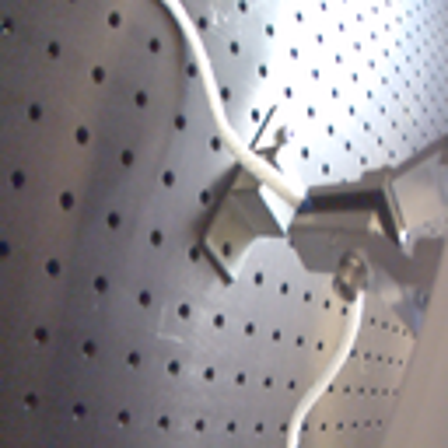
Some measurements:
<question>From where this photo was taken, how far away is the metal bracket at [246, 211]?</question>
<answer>21.1 cm</answer>
